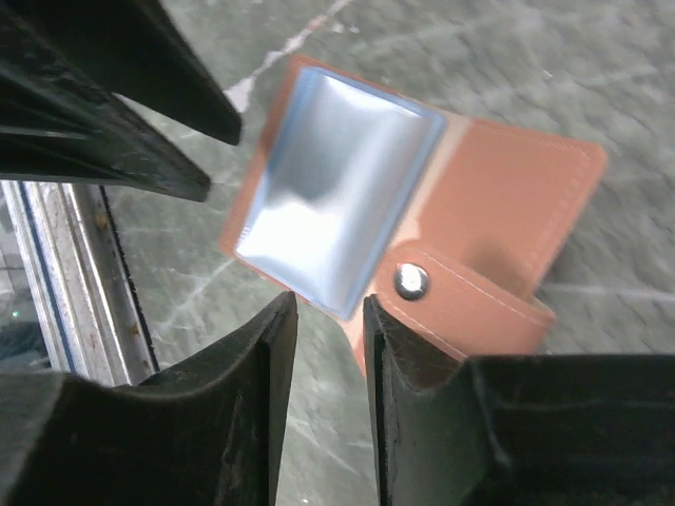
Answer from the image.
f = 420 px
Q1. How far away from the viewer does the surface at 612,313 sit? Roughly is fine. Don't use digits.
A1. one hundred forty-four millimetres

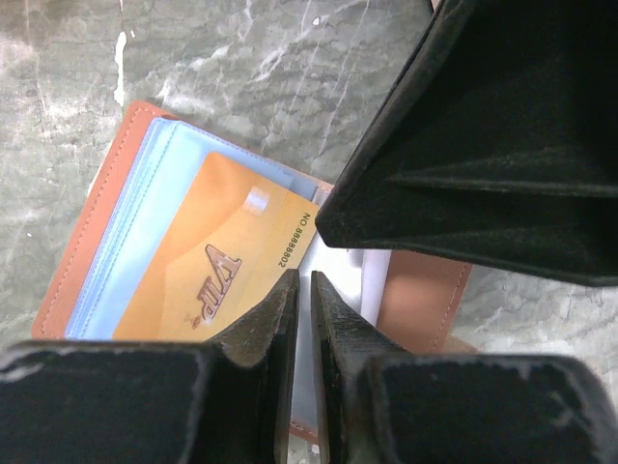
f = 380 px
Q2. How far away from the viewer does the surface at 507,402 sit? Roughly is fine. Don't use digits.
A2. thirty-one millimetres

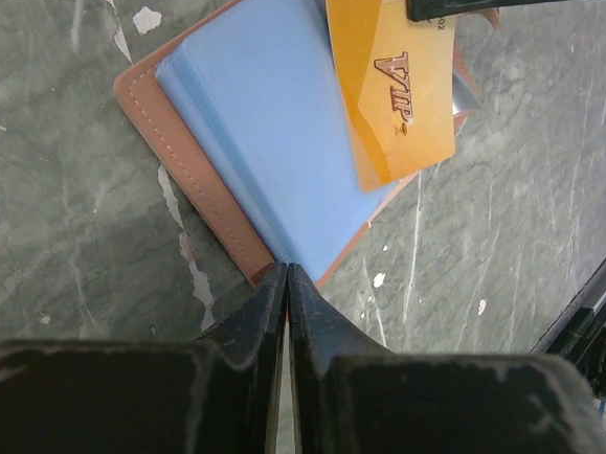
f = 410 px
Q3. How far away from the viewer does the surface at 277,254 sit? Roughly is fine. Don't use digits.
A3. one hundred forty-six millimetres

